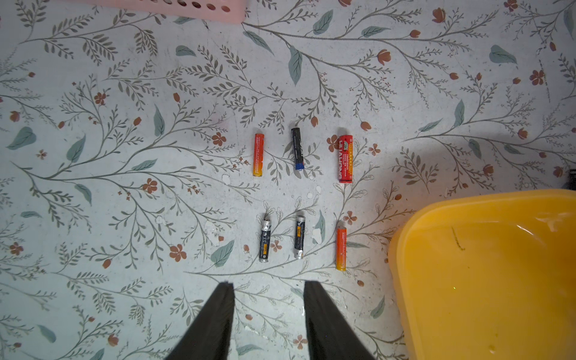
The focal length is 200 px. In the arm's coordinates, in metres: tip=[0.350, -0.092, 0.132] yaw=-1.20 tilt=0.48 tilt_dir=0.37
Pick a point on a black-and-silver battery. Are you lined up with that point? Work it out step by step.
Black-and-silver battery: at (267, 224)
Going straight down, the gripper lands at: (275, 227)
Gap right in the image ~ -0.008 m
Gap up in the image ~ 0.006 m
Image right, in the arm's axes = (cos(yaw), sin(yaw)) = (cos(-1.20), sin(-1.20)) = (0.362, -0.932)
Image up, in the arm's axes = (-sin(yaw), cos(yaw)) = (0.932, 0.362)
Move = gap right * image right + gap up * image up = -0.008 * (0.362, -0.932) + 0.006 * (0.932, 0.362) = (0.003, 0.010) m
Target = tip + move = (0.350, -0.092) + (0.003, 0.010) = (0.353, -0.082) m
Distance to move = sqrt(0.003**2 + 0.010**2) = 0.010 m
Lined up (within 0.02 m)? 0.010 < 0.02, so yes
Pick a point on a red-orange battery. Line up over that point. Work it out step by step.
Red-orange battery: at (340, 231)
Going straight down, the gripper lands at: (275, 227)
Gap right in the image ~ 0.071 m
Gap up in the image ~ -0.002 m
Image right, in the arm's axes = (cos(yaw), sin(yaw)) = (cos(-1.20), sin(-1.20)) = (0.362, -0.932)
Image up, in the arm's axes = (-sin(yaw), cos(yaw)) = (0.932, 0.362)
Move = gap right * image right + gap up * image up = 0.071 * (0.362, -0.932) + (-0.002) * (0.932, 0.362) = (0.024, -0.067) m
Target = tip + move = (0.350, -0.092) + (0.024, -0.067) = (0.374, -0.159) m
Distance to move = sqrt(0.024**2 + (-0.067)**2) = 0.071 m
Lined up before the move (within 0.02 m)? 0.071 >= 0.02, so no
